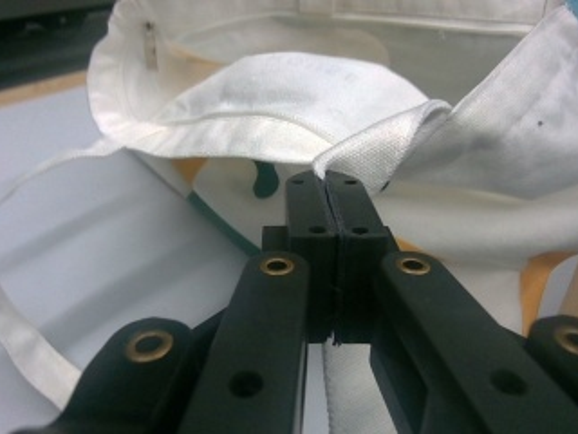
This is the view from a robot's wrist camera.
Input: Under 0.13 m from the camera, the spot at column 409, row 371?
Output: Yes
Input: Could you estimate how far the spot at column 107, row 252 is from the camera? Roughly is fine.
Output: Around 29 cm
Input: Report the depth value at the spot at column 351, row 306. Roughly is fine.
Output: Around 9 cm
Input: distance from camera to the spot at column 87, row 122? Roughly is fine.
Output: Around 40 cm
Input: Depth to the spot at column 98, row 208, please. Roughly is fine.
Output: Around 32 cm
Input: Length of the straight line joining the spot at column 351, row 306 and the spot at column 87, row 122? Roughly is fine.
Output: Around 40 cm
